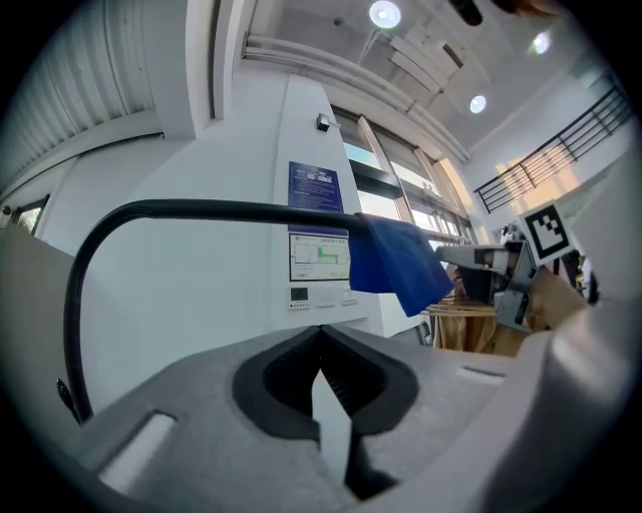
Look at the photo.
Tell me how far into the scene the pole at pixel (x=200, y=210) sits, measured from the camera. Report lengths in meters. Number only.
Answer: 0.139
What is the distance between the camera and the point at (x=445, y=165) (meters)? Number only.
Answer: 2.989
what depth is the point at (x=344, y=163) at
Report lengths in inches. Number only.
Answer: 37.5
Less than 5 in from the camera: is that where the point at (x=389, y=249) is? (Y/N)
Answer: N.
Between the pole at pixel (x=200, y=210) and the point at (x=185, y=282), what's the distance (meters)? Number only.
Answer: 0.518
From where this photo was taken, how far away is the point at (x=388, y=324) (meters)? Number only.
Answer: 1.014
